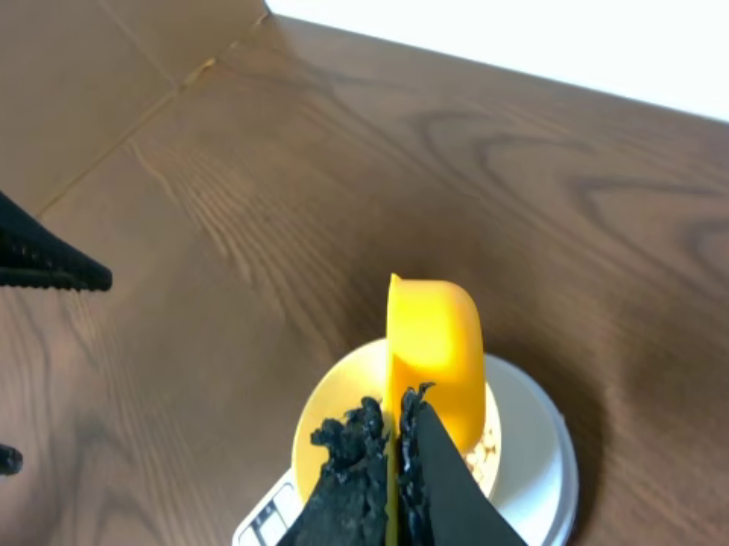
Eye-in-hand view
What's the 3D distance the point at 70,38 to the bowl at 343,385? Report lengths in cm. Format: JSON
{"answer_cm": 74.9}

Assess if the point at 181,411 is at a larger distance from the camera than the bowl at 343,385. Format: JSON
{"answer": true}

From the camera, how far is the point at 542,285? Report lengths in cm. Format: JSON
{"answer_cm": 36.4}

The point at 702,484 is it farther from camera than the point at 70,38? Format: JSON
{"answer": false}

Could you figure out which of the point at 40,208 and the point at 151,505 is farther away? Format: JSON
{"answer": "point at 40,208"}

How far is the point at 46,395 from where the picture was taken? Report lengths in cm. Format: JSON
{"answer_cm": 55.0}

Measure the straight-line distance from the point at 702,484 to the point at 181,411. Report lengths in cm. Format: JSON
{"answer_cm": 39.7}

